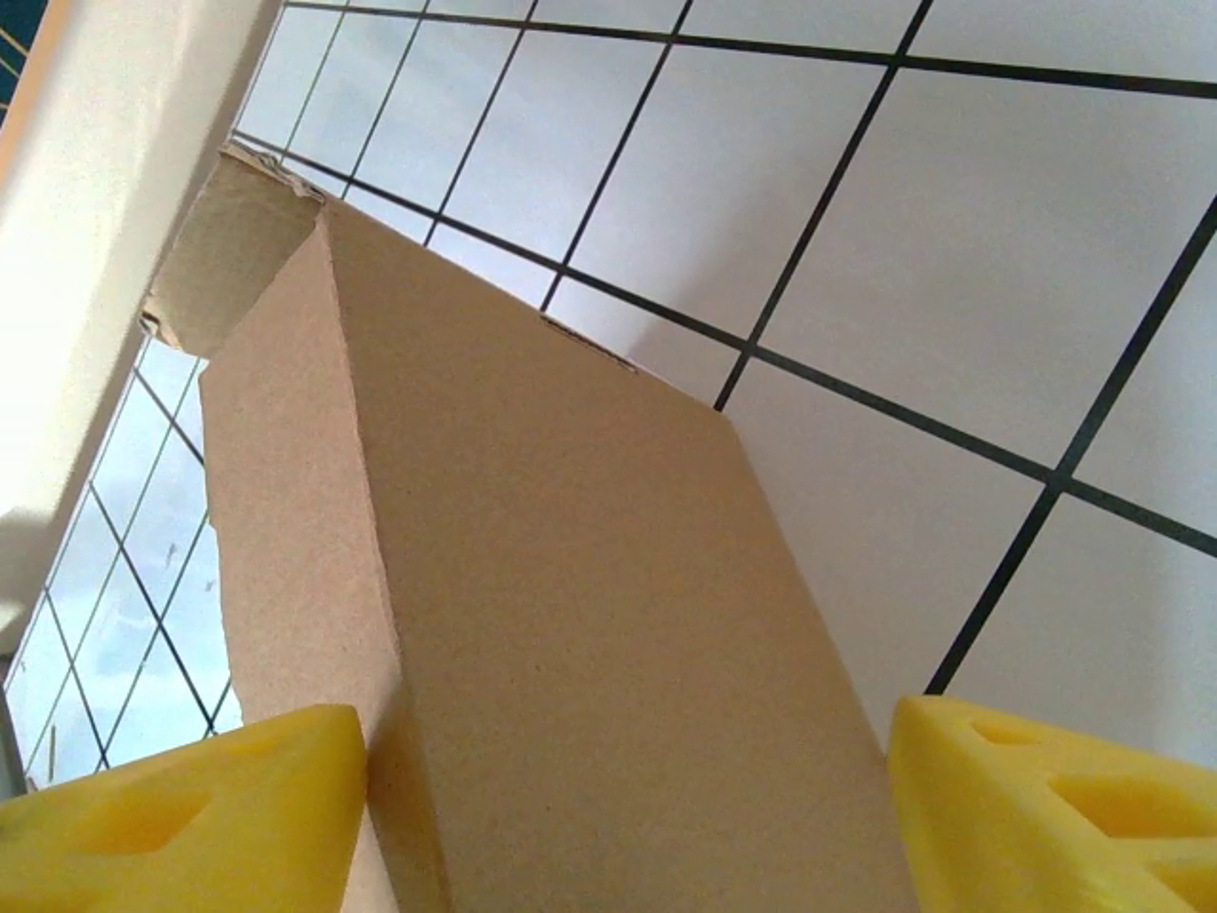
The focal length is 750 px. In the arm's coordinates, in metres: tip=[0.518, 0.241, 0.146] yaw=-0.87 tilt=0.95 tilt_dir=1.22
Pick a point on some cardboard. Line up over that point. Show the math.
Cardboard: at (497, 541)
Spot straight below the gripper: (916, 722)
Offset right in the image ≈ -0.025 m
Offset up in the image ≈ 0.030 m
Image right, in the arm's axes = (cos(yaw), sin(yaw)) = (cos(-0.87), sin(-0.87)) = (0.645, -0.764)
Image up, in the arm's axes = (-sin(yaw), cos(yaw)) = (0.764, 0.645)
Move = offset right * image right + offset up * image up = -0.025 * (0.645, -0.764) + 0.030 * (0.764, 0.645) = (0.007, 0.038) m
New position = tip + move = (0.518, 0.241) + (0.007, 0.038) = (0.525, 0.279) m
Distance to move = sqrt(0.007^2 + 0.038^2) = 0.039 m
Lined up before the move (within 0.02 m)? 0.039 >= 0.02, so no
